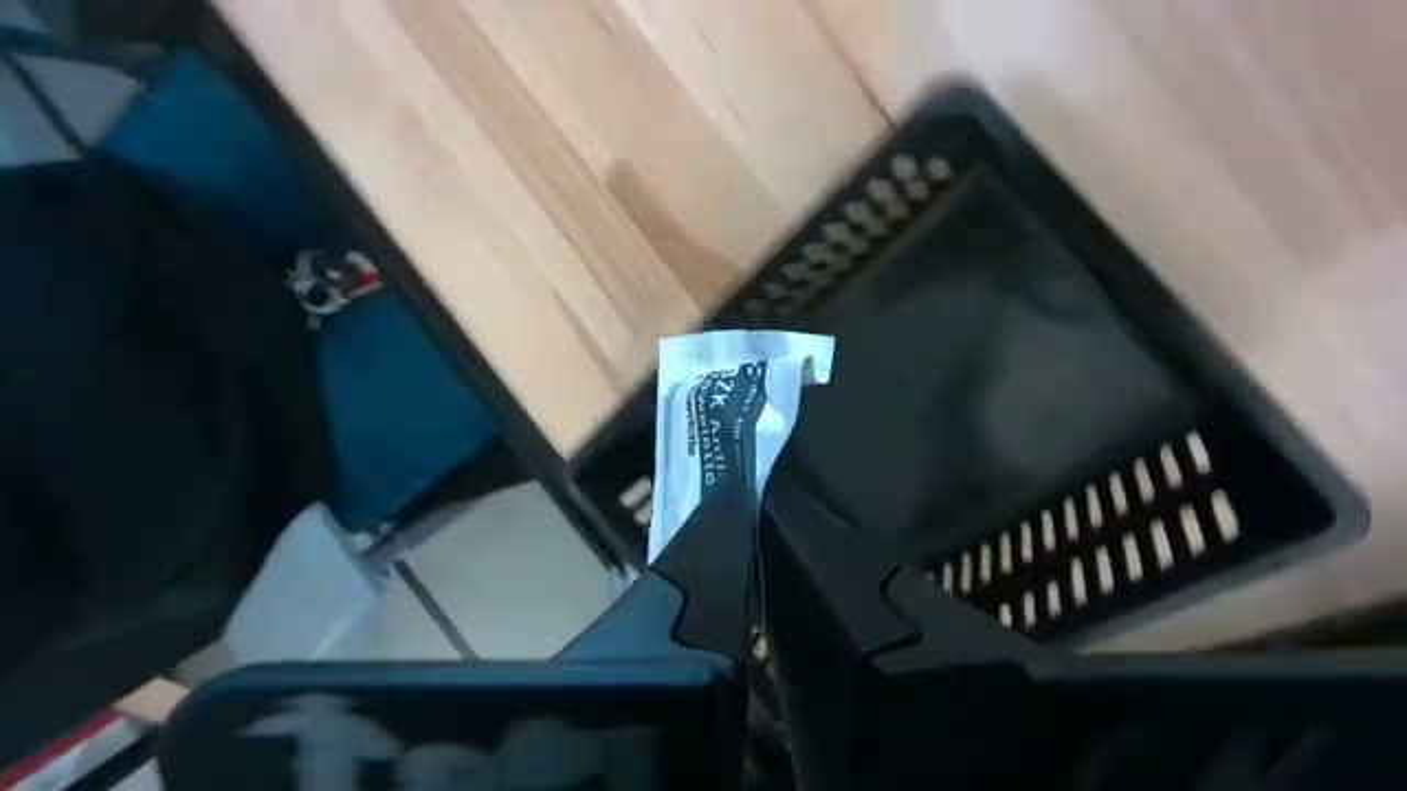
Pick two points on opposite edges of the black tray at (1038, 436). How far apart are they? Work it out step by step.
Real size ≈ 11.2 cm
Edges: (818, 209), (1183, 601)
Size in the image = √((1183 - 818)² + (601 - 209)²) = 536 px
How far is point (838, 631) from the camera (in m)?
0.068
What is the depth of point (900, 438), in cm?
21.7
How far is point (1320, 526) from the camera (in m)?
0.130
